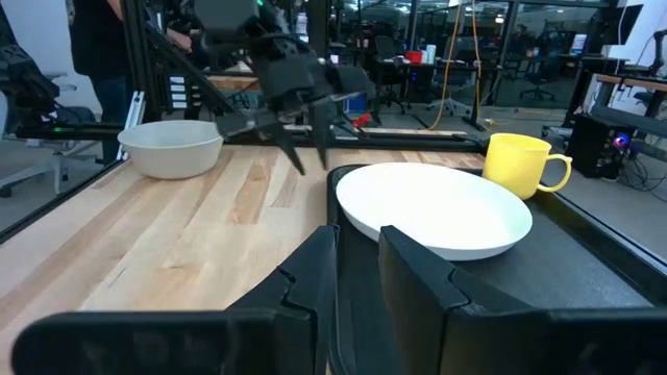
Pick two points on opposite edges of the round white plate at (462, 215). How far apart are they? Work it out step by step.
Real size ≈ 24.2 cm
Edges: (337, 184), (526, 234)
Size in pixels = √((526 - 337)² + (234 - 184)²) = 196 px
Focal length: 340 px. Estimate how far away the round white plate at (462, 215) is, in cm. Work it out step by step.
Distance = focal length × real size / size in pixels = 340 × 24.2 / 196 = 42.0 cm
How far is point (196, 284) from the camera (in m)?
0.329
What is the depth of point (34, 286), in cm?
31.4
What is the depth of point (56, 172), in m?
2.159
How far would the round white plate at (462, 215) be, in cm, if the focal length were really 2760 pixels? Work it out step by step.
Distance = focal length × real size / size in pixels = 2760 × 24.2 / 196 = 340.8 cm
